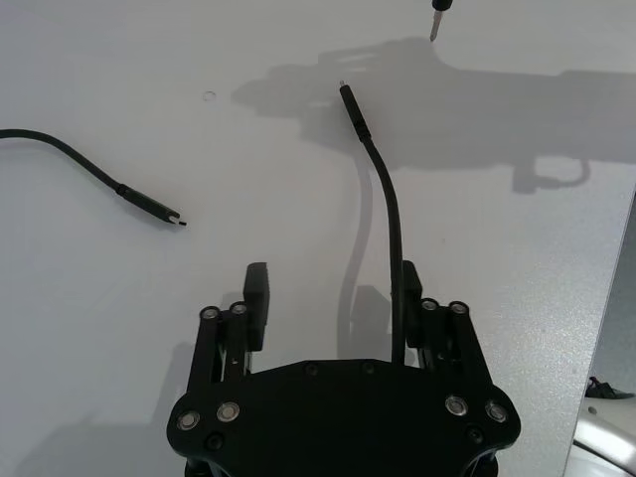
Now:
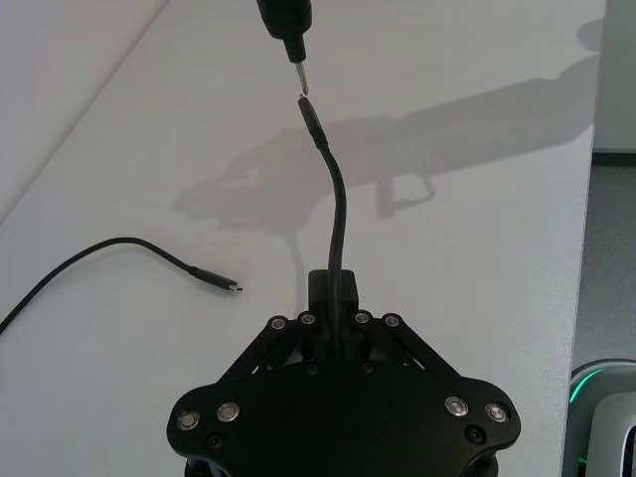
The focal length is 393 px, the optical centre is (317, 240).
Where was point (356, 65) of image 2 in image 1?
out of view
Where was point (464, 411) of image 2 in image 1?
on the gripper
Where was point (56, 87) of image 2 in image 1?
out of view
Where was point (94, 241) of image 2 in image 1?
out of view
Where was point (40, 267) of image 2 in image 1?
out of view
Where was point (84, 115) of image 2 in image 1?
out of view
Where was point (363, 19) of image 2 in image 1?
out of view
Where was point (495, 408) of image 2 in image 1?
on the gripper
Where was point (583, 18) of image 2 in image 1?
out of view
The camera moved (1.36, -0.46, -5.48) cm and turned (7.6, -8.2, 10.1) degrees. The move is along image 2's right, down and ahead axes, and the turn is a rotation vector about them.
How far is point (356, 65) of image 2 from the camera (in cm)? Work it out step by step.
In image 1: out of view, so can't triangulate
Depth by eye ≈ 37.9 cm
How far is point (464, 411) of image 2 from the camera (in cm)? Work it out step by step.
In image 1: it moves with the camera, so can't triangulate
Depth by eye ≈ 10.1 cm
